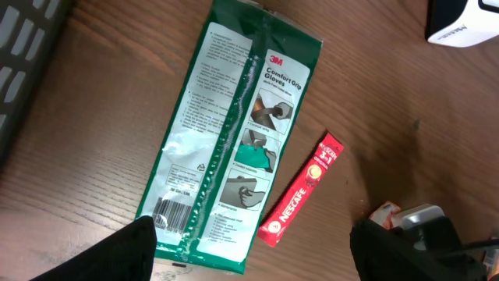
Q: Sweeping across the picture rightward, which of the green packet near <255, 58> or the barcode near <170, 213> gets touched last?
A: the green packet
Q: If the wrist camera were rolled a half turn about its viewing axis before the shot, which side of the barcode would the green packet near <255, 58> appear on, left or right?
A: left
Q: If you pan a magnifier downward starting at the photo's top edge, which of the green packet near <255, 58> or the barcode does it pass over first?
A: the green packet
